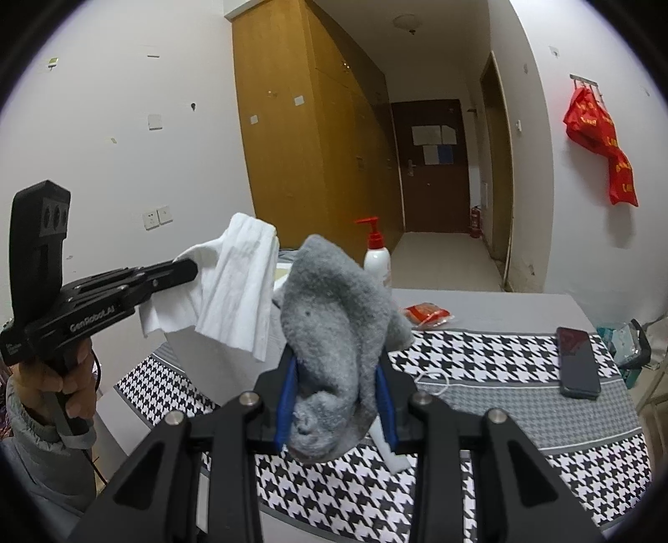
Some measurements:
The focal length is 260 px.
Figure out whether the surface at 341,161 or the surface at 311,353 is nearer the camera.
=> the surface at 311,353
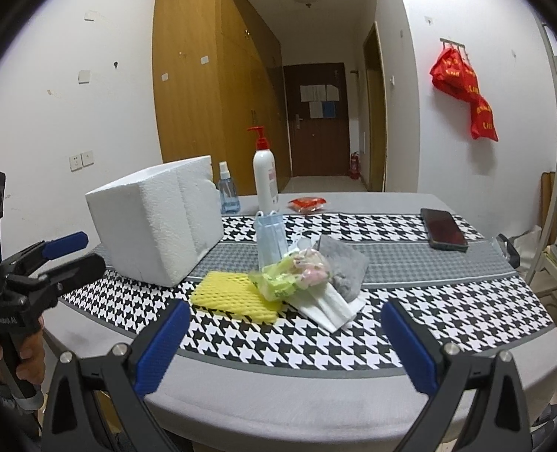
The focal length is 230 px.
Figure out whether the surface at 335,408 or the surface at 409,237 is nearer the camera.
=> the surface at 335,408
